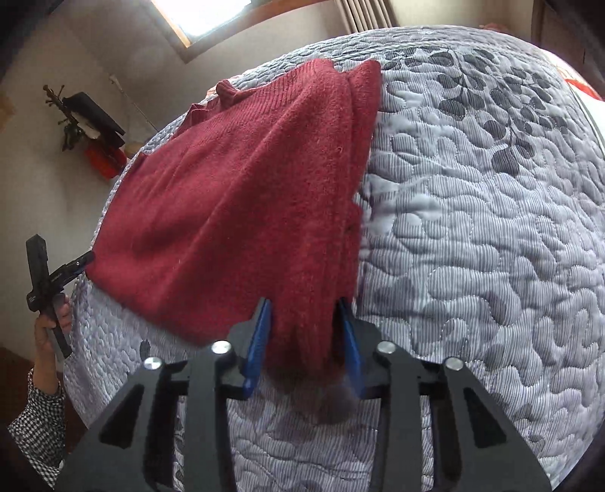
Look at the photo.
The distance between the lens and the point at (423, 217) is 5.0 inches.
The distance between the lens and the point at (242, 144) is 7.6 inches.
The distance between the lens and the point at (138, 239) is 9.2 inches.
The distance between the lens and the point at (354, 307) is 4.9 inches.
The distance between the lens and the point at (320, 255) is 4.4 inches.
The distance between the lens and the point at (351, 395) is 4.1 inches.
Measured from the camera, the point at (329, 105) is 5.4 inches away.
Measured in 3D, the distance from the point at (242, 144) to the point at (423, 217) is 6.5 inches.
